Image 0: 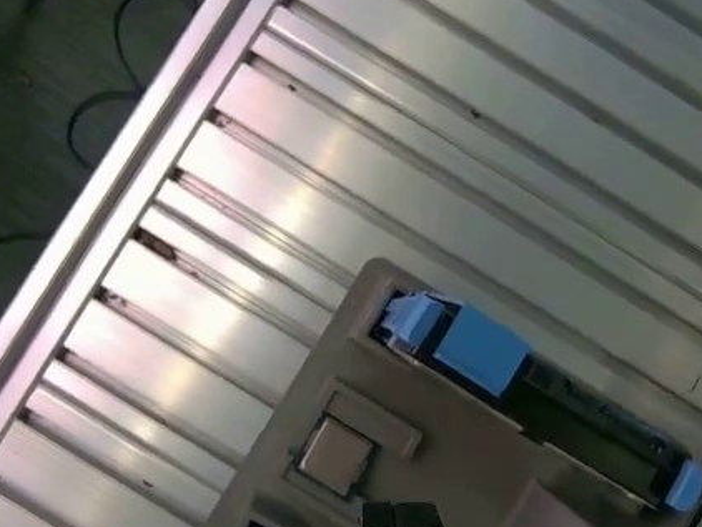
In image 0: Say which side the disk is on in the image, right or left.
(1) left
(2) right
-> 2
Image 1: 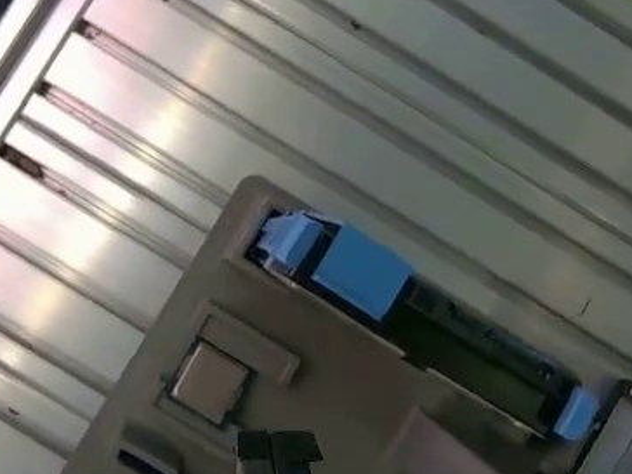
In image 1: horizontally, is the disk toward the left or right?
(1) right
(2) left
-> 1
